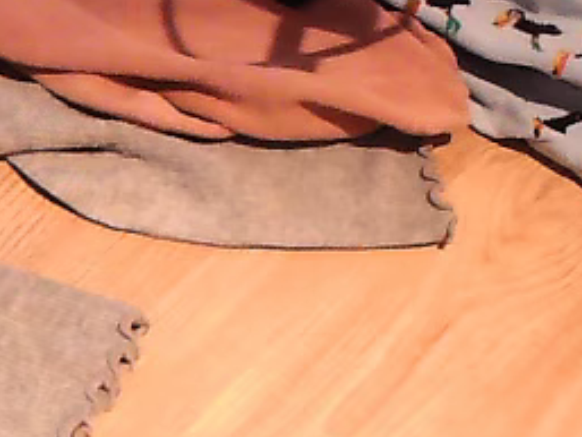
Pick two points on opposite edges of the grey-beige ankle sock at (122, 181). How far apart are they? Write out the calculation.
Physical size ≈ 4.0 cm
Edges: (114, 228), (132, 125)
Apparent size = √((132 - 114)² + (228 - 125)²) = 105 px
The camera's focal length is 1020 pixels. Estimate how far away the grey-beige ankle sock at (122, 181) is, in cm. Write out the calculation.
Distance = focal length · physical size / apparent size = 1020 · 4.0 / 105 = 38.9 cm
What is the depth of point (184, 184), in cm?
37.9
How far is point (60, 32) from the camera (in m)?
0.381
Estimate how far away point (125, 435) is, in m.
0.335
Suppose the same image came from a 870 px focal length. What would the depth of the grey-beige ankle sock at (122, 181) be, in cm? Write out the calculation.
Distance = focal length · physical size / apparent size = 870 · 4.0 / 105 = 33.1 cm
